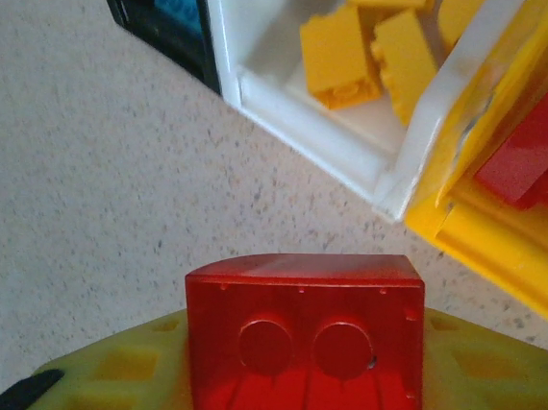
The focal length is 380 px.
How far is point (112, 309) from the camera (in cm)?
27.9
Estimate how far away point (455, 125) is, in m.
0.117
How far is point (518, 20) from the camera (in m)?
0.111
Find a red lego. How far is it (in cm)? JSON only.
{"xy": [298, 334], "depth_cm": 7.3}
